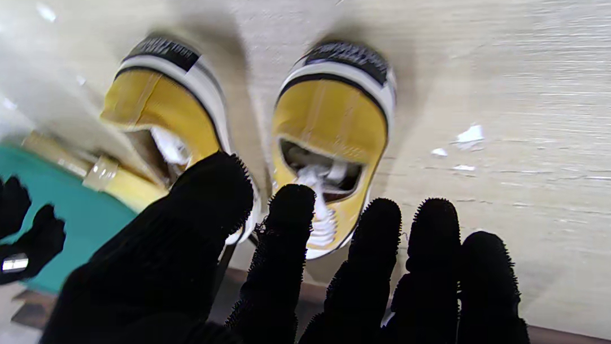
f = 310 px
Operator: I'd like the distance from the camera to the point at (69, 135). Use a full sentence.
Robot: The depth of the point at (69, 135) is 37 centimetres.
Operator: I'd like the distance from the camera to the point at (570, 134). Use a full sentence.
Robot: The depth of the point at (570, 134) is 17 centimetres.
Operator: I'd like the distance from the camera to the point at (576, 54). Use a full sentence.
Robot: The depth of the point at (576, 54) is 13 centimetres.
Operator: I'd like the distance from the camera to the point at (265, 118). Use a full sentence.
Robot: The depth of the point at (265, 118) is 24 centimetres.
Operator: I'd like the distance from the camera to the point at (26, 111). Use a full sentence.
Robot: The depth of the point at (26, 111) is 35 centimetres.
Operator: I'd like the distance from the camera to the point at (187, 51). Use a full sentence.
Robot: The depth of the point at (187, 51) is 20 centimetres.
